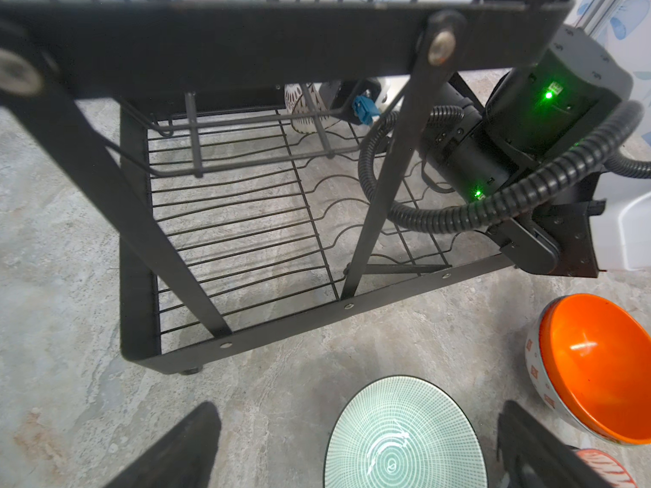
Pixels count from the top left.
**Question:** I wonder which is closer to the gripper fingertips, the dish rack at column 261, row 251 or the mint green bowl at column 404, row 450. Answer in a sentence.
**Answer:** It would be the mint green bowl.

**Question:** Robot, how far forward along the tool axis is the orange bowl at column 606, row 368 from your fingertips? Roughly is fine. Tell me briefly.
**Answer:** 14 cm along the approach axis.

**Question:** Can you see if the orange bowl at column 606, row 368 is left of the fingertips? (yes/no)
**Answer:** no

